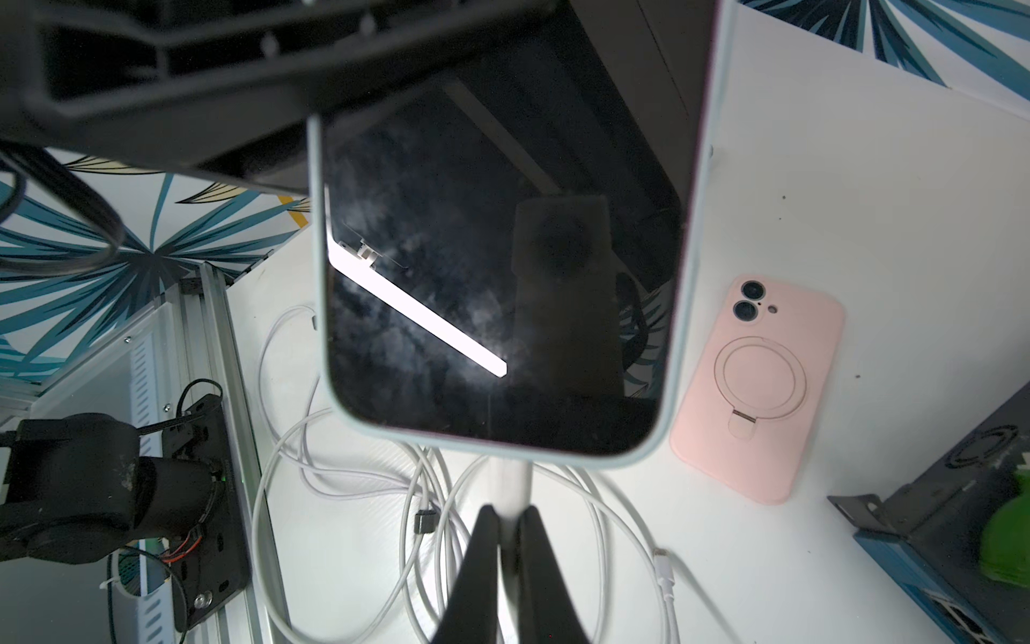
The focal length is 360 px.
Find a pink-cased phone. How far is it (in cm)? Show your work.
Position in the image: (749, 405)
Edge pixels: (723, 482), (793, 285)
Size in the image = √((793 - 723)² + (482 - 285)²) = 209 px
Real size ≈ 15.3 cm
Distance from the camera = focal length × real size / size in the image = 360 × 15.3 / 209 = 26.4 cm
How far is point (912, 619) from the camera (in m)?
0.206
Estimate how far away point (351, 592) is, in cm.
29.8
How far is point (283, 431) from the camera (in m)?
0.378
